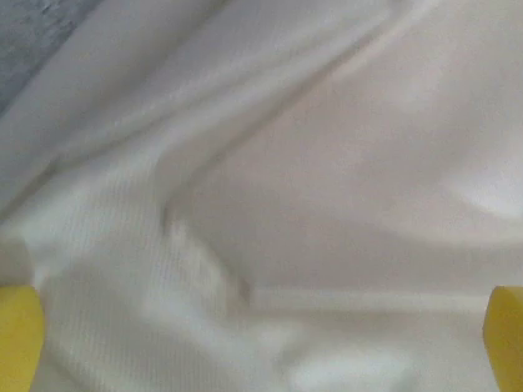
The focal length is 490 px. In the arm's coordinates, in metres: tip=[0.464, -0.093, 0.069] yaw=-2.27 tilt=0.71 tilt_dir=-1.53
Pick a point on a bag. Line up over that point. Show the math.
Bag: pixel (356, 107)
Going straight down, the gripper lands at: (186, 271)
Gap right in the image: about 0.053 m
Gap up in the image: about 0.043 m
Image right, in the arm's axes = (cos(yaw), sin(yaw)) = (cos(-2.27), sin(-2.27)) = (-0.644, -0.765)
Image up, in the arm's axes = (-sin(yaw), cos(yaw)) = (0.765, -0.644)
Move = gap right * image right + gap up * image up = 0.053 * (-0.644, -0.765) + 0.043 * (0.765, -0.644) = (-0.001, -0.068) m
New position = tip + move = (0.464, -0.093) + (-0.001, -0.068) = (0.463, -0.161) m
Distance to move = sqrt((-0.001)^2 + (-0.068)^2) = 0.068 m
Lined up before the move (within 0.02 m)? 0.068 >= 0.02, so no
